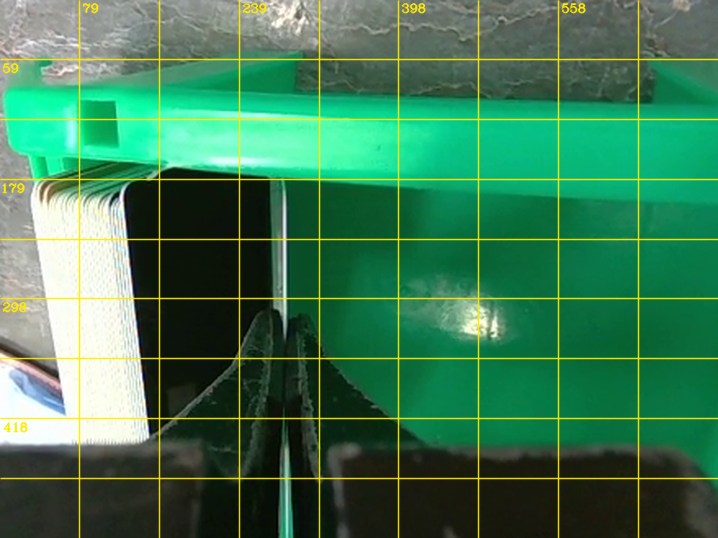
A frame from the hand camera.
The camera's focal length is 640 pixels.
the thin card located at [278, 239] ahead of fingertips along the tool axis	0.03 meters.
